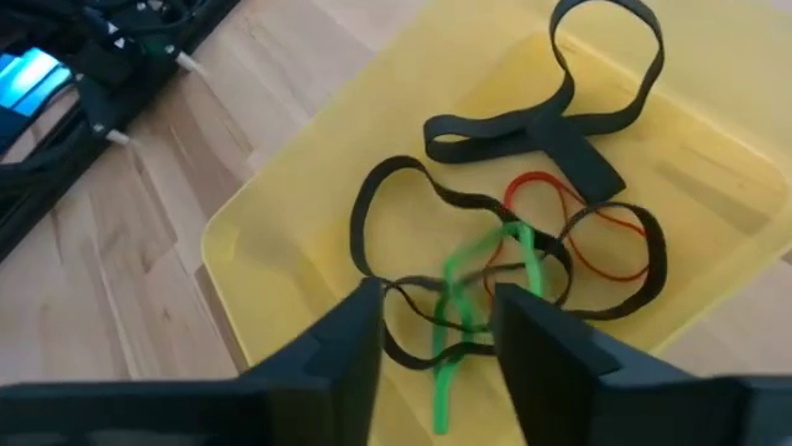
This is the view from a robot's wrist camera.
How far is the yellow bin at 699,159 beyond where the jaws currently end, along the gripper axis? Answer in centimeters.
Around 9.8 cm forward.
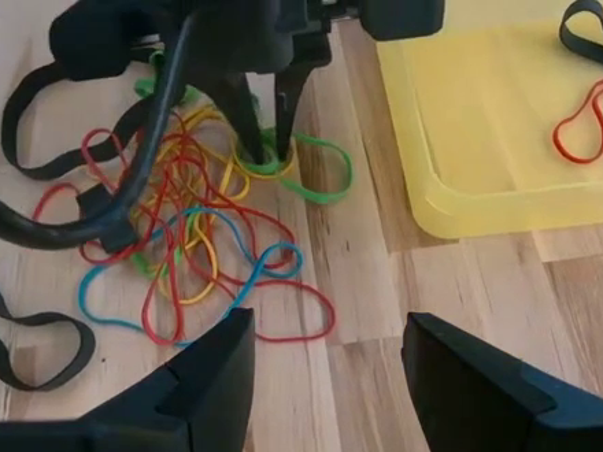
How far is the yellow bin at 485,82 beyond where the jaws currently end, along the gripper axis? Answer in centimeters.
Around 23.0 cm forward.
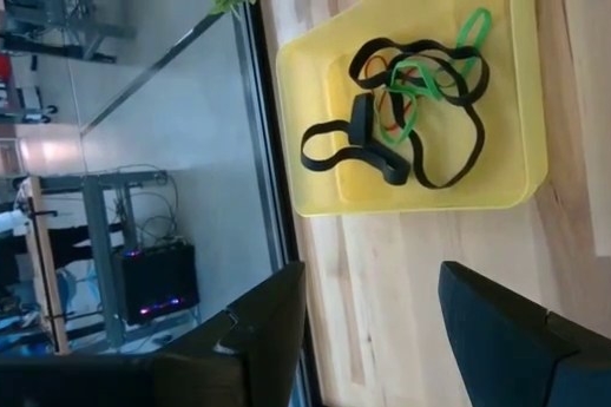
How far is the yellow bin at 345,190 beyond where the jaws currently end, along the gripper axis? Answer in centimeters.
Around 34.6 cm forward.
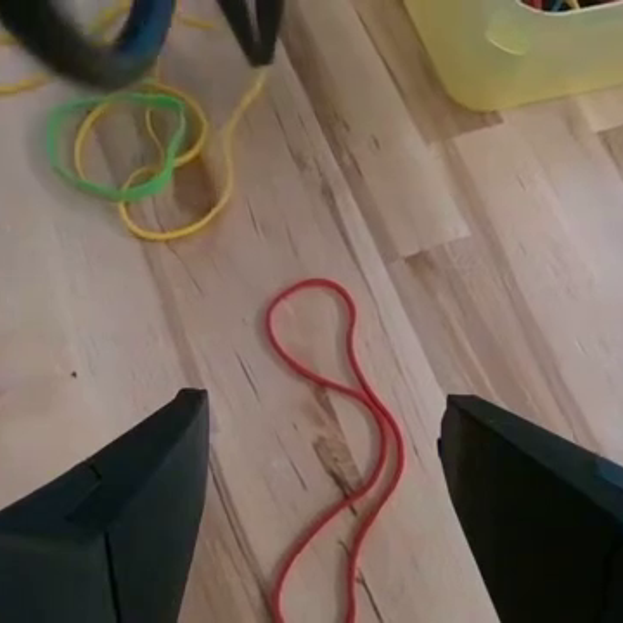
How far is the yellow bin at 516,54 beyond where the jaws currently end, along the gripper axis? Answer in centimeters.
Around 15.0 cm forward.
